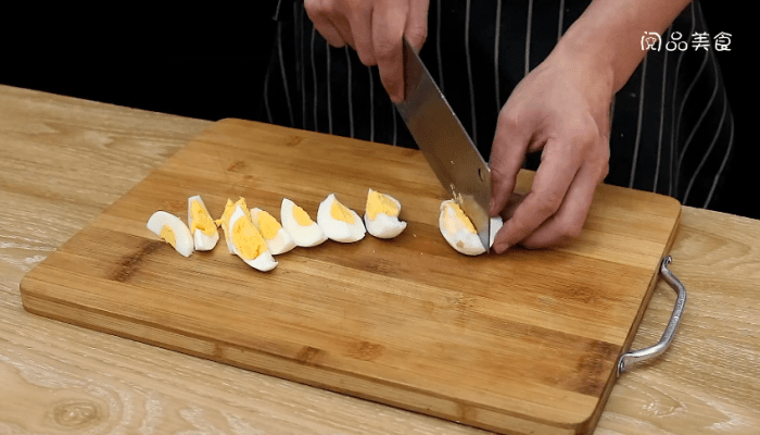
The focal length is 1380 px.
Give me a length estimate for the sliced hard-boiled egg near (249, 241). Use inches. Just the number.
2.0

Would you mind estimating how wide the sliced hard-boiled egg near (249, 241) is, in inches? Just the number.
0.9

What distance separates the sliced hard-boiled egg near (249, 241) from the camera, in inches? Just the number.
40.2

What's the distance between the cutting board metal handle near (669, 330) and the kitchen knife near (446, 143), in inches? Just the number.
9.0

